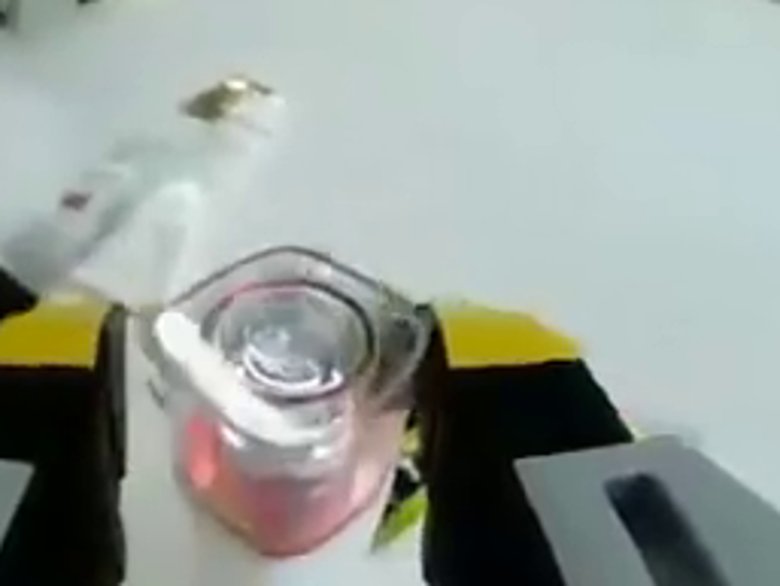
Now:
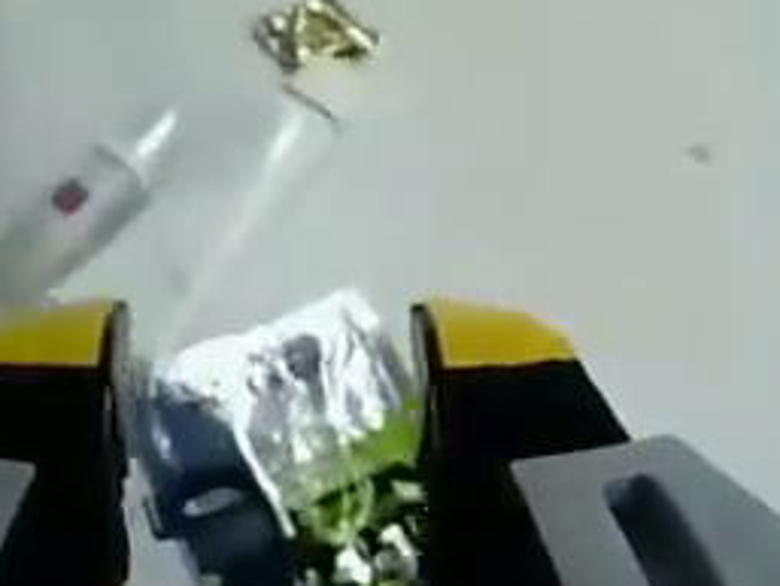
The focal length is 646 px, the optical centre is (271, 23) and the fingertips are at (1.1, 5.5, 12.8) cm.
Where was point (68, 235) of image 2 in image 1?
[80, 227]
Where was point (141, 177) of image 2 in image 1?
[125, 185]
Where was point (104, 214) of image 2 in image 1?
[103, 214]
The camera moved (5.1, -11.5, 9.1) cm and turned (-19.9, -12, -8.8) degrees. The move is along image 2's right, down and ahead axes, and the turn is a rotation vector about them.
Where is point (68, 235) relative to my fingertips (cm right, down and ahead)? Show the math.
Match in image 1: (80, 227)
Lens distortion: large, but it mostly cancels out here
Corrected for the turn = (80, 227) rotated by (19.9, 12, 8.8) degrees = (216, -26)
Shift in y = -26 - 235 = -261 px
Pixels from centre = -26 - 23 = -49 px
Depth = (focal length * move down - pixels from centre * move ahead) / shift = (646 * (-11.5) - (-49) * 9.1) / (-261) = (-7429 - (-445.9)) / (-261) = -6983.1 / (-261) = 26.8 cm
Right of the camera ~ -9.1 cm
Down from the camera ~ 9.4 cm
From the fingertips = (right, down, depth) - fingertips = (-9.1, 9.4, 26.8) - (1.1, 5.5, 12.8) = (-10.2, 3.9, 14.0) cm
Is that point where the fingertips would close? no
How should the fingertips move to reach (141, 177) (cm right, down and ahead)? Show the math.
Match in image 1: (125, 185)
Lens distortion: small
Corrected for the turn = (125, 185) rotated by (19.9, 12, 8.8) degrees = (260, -57)
Shift in y = -57 - 177 = -234 px
Pixels from centre = -57 - 23 = -80 px
Depth = (focal length * move down - pixels from centre * move ahead) / shift = (646 * (-11.5) - (-80) * 9.1) / (-234) = (-7429 - (-728)) / (-234) = -6701 / (-234) = 28.6 cm
Right of the camera ~ -6.0 cm
Down from the camera ~ 7.1 cm
From the fingertips = (right, down, depth) - fingertips = (-6.0, 7.1, 28.6) - (1.1, 5.5, 12.8) = (-7.1, 1.6, 15.8) cm
Is that point where the fingertips would close? no
